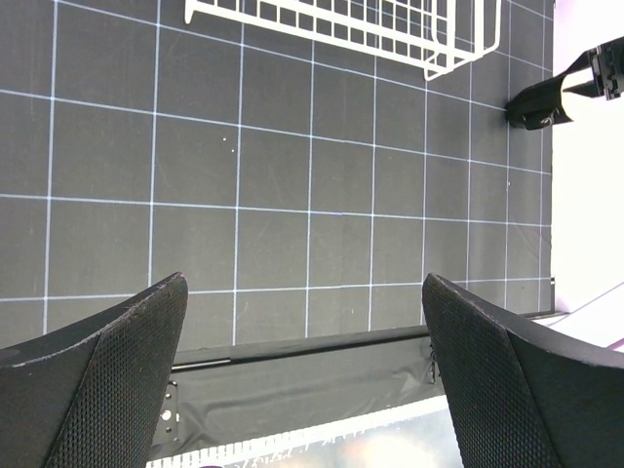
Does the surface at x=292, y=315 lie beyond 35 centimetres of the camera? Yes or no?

Yes.

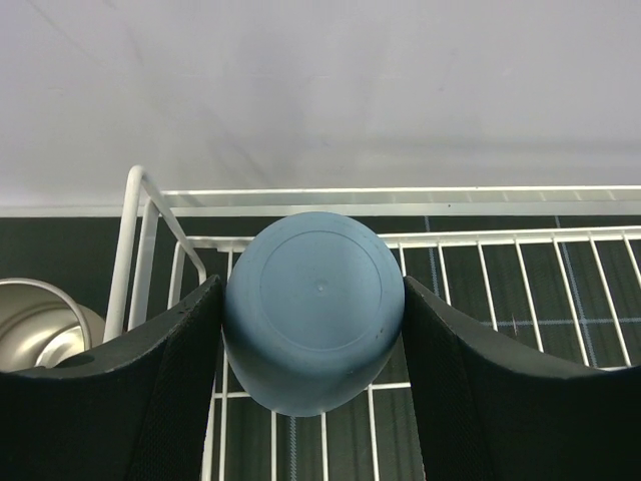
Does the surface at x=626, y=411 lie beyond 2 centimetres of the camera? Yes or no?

Yes.

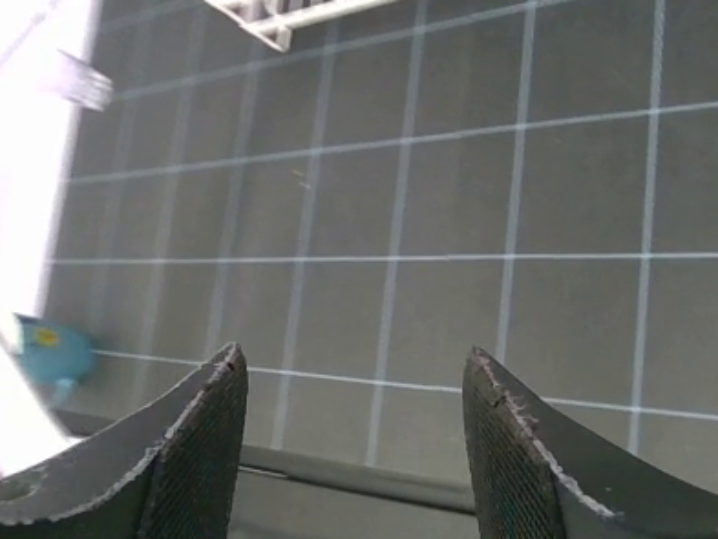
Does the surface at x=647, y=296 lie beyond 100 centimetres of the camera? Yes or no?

No.

